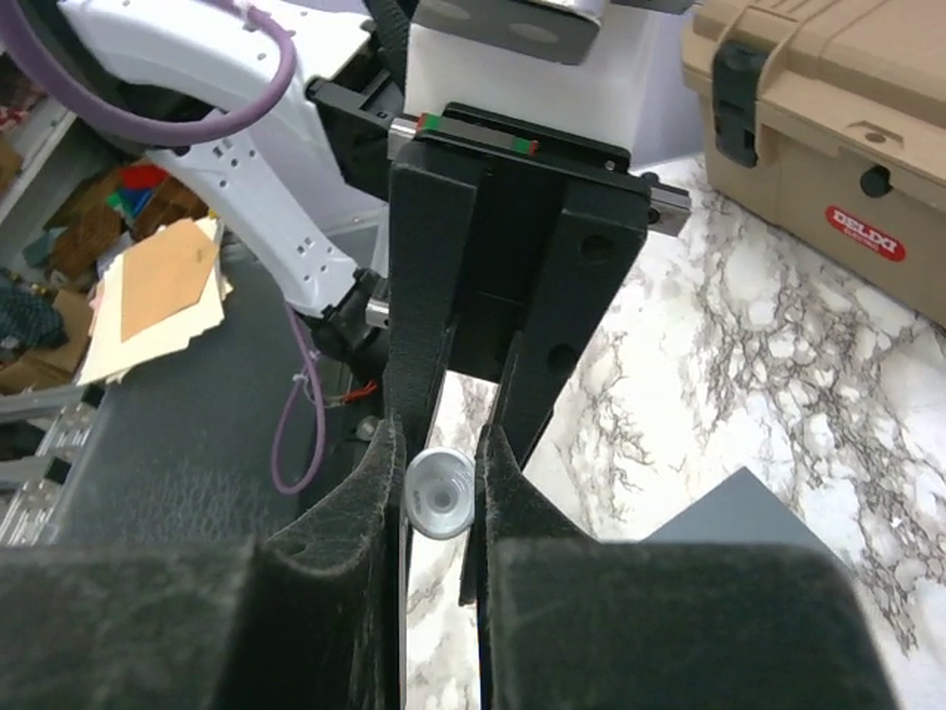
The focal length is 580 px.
the white cap horizontal offset from tool tip: 0.3 centimeters left
